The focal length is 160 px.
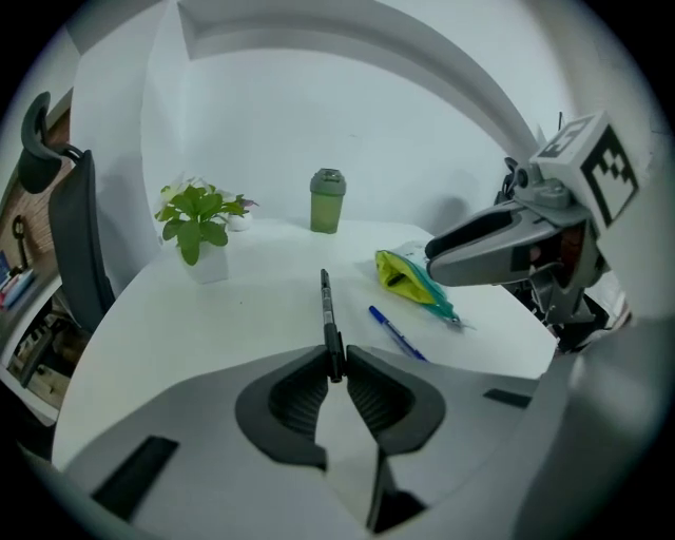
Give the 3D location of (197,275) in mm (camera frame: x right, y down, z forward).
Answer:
(-200, 10, 186)

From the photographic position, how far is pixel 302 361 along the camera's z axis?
82mm

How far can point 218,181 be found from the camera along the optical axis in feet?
1.40

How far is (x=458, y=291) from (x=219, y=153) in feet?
2.46

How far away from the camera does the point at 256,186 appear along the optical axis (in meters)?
0.47

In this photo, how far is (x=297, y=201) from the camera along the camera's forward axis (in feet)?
1.79

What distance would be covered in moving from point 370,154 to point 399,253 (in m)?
0.46

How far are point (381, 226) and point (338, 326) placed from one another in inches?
17.18

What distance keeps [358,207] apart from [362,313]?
20.38 inches

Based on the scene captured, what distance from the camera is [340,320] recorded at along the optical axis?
184 mm

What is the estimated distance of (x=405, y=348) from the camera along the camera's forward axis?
0.15 meters

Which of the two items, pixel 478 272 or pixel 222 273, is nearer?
pixel 478 272

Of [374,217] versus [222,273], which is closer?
[222,273]

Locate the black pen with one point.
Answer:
(328,307)

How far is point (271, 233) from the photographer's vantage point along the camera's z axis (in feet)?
1.21

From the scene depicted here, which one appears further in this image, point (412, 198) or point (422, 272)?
point (412, 198)

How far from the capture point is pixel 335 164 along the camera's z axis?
0.50 m

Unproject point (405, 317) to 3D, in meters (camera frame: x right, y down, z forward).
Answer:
(0.090, 0.065, 0.196)
